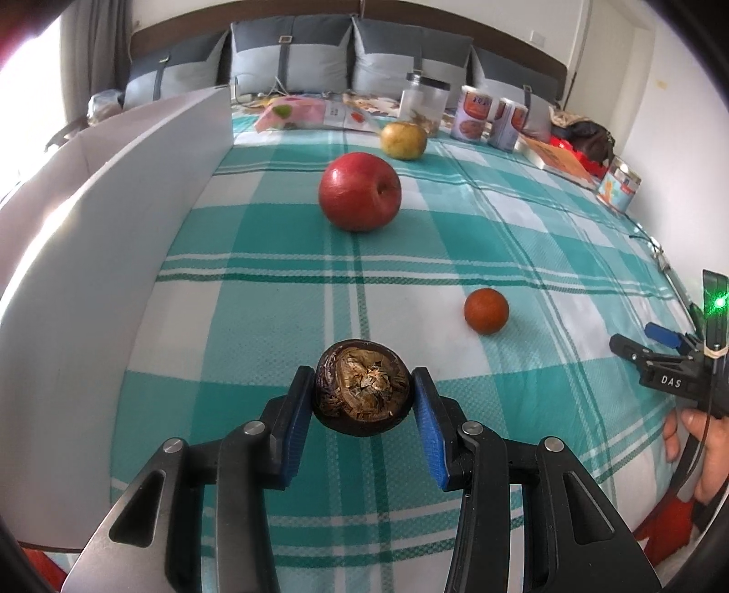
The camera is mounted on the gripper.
which one closer to camera, point (526, 140) or point (216, 354)?
point (216, 354)

Tell me whether point (331, 527) is closer to the camera than point (409, 462). Reply YES or NO.
YES

Would point (451, 71) be farther from the viewpoint than point (413, 345)? Reply YES or NO.
YES

depth from camera for point (586, 406)
14.8 centimetres

